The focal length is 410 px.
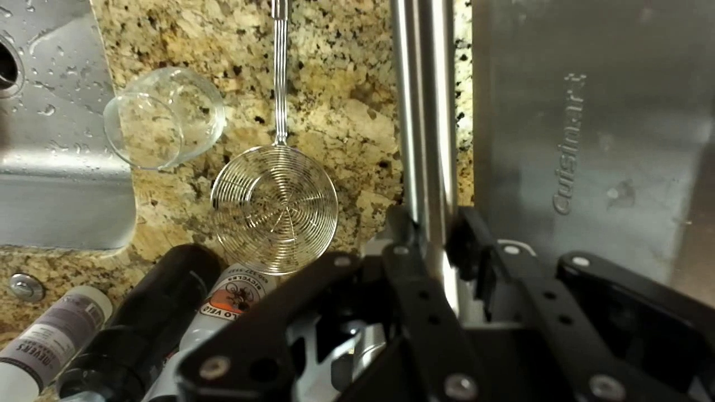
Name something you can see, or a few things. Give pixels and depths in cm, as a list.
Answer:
- bar handle (423, 111): 13.5 cm
- round strainer (274, 210): 48.7 cm

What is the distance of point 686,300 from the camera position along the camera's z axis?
0.103 metres

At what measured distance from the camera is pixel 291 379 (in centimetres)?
8.7

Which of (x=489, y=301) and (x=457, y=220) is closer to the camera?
(x=489, y=301)

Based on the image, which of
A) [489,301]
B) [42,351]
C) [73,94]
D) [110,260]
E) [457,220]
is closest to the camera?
[489,301]

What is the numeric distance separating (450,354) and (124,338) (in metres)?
0.390

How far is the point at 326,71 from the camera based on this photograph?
1.370ft

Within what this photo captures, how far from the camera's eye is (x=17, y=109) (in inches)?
25.99

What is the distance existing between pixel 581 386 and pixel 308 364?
6.2 centimetres

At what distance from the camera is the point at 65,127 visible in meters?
0.668

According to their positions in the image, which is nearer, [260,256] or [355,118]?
[355,118]

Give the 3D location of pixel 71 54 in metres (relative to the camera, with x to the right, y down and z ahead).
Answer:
(-0.435, -0.222, 0.619)

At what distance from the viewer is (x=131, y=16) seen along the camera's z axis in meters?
0.413

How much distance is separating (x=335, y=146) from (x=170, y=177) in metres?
0.203

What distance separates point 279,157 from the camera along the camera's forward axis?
45.9 cm

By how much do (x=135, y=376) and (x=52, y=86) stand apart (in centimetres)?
52.0

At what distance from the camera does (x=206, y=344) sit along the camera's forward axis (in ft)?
0.291

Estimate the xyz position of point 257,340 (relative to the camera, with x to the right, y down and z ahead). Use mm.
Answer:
(-22, 30, 89)
